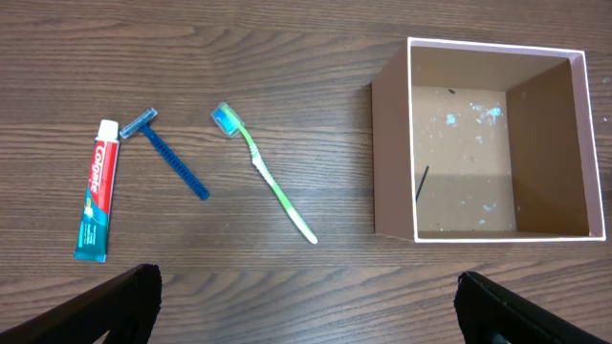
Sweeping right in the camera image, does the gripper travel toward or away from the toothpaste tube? Away from
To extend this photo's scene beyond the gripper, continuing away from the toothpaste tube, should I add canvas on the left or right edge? Right
